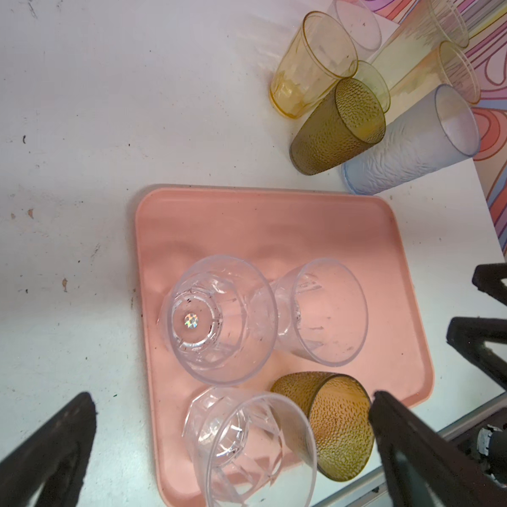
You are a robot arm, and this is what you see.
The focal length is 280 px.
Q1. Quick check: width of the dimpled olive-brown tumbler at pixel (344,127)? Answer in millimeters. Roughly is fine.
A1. 70 mm

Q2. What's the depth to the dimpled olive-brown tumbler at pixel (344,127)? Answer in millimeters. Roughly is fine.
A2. 303 mm

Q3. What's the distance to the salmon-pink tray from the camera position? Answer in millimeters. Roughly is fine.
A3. 342 mm

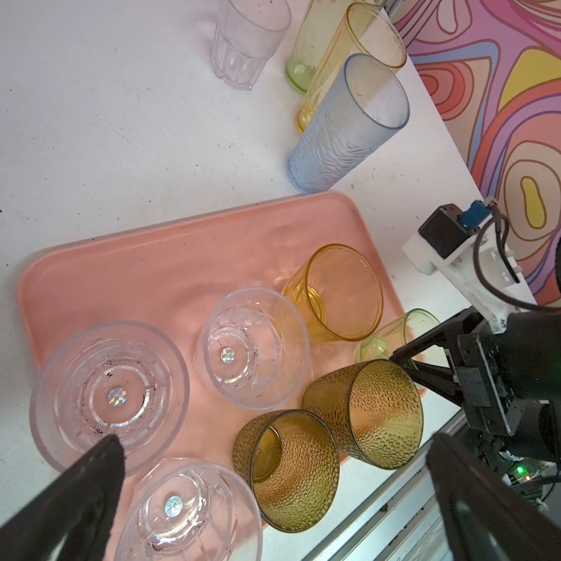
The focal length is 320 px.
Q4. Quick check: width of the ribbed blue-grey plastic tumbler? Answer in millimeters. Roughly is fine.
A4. 73 mm

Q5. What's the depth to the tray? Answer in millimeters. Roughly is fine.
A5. 299 mm

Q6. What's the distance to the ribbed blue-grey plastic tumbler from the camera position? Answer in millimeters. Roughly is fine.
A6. 291 mm

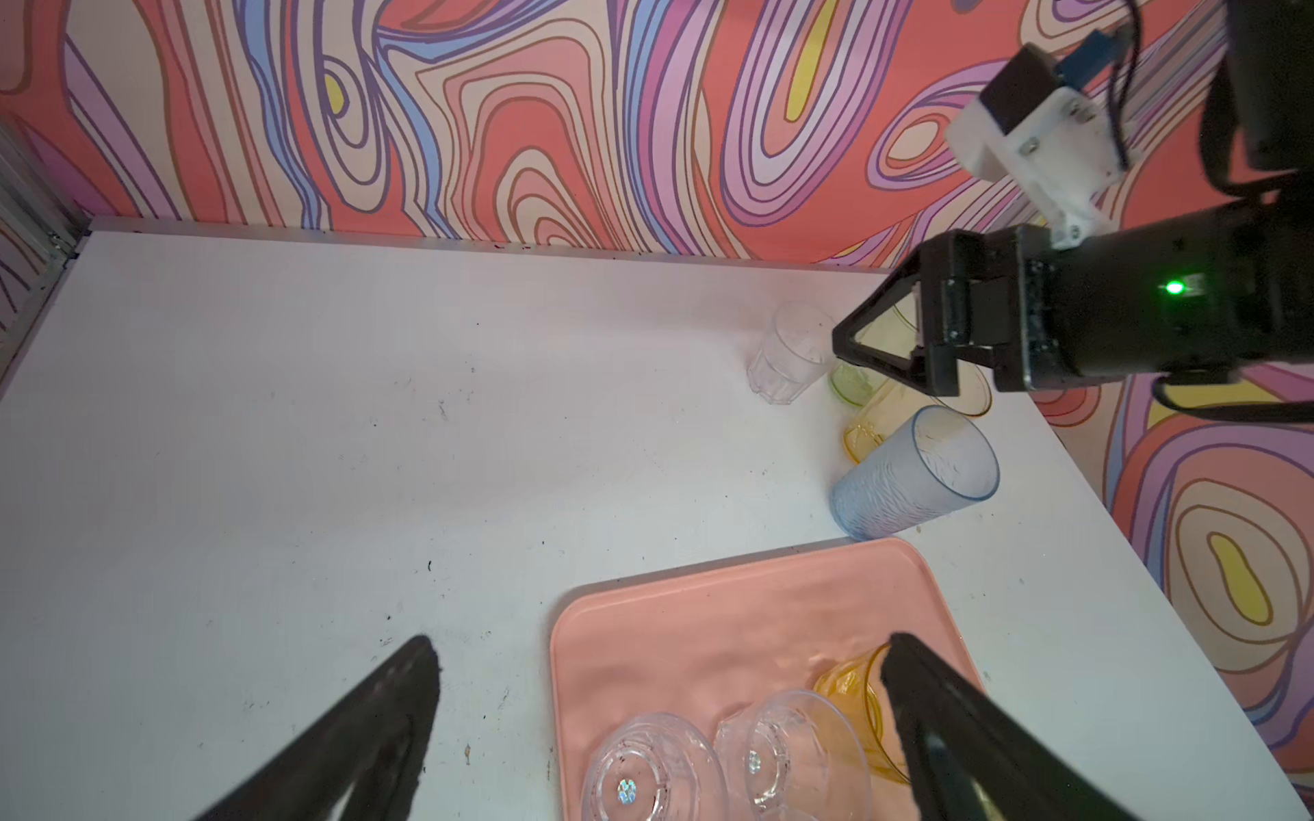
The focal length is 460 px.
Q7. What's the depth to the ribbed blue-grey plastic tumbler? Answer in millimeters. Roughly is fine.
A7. 384 mm

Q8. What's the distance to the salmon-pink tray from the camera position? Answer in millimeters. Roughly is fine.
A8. 380 mm

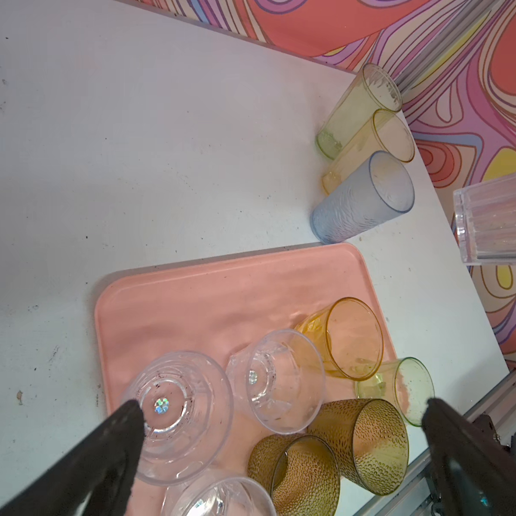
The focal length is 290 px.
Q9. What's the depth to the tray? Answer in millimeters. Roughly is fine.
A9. 335 mm

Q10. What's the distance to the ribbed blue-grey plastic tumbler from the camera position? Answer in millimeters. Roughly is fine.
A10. 349 mm

